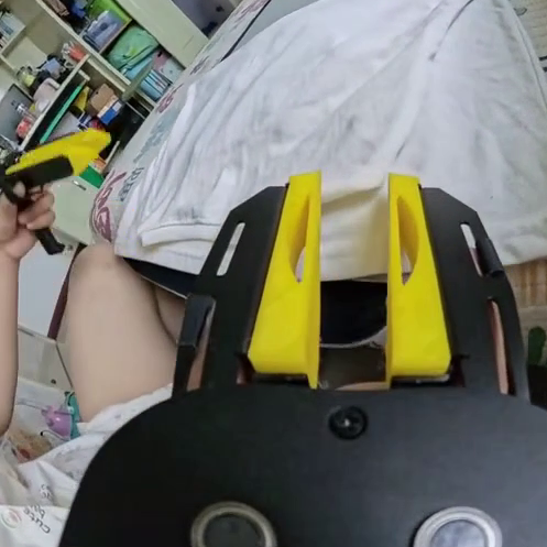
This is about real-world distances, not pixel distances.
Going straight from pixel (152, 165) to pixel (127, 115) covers 13.1 feet.
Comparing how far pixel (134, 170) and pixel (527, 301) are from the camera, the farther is pixel (134, 170).
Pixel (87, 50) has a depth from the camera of 10.9 feet.
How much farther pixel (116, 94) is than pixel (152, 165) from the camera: 9.4 feet.
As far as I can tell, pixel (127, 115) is 13.5 feet from the camera.
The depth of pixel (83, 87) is 12.5 feet.
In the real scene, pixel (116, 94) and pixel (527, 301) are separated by 17.2 feet, point to point.
